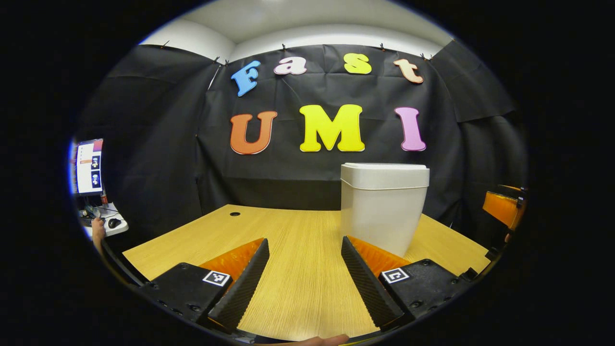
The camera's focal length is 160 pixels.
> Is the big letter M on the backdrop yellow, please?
Yes, it is yellow.
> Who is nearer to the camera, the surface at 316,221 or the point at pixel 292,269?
The point at pixel 292,269
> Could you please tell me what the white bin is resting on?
The white bin is on a light wooden table.
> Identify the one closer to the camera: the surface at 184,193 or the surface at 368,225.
The surface at 368,225
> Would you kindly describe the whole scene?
A two-fingered gripper with orange and black parts reaches over a light wooden table, where a white bin stands. Behind the table, colourful letters spelling "Fast UMI" hang on a black backdrop. A bright screen is visible at the left edge of the round, fisheye view.
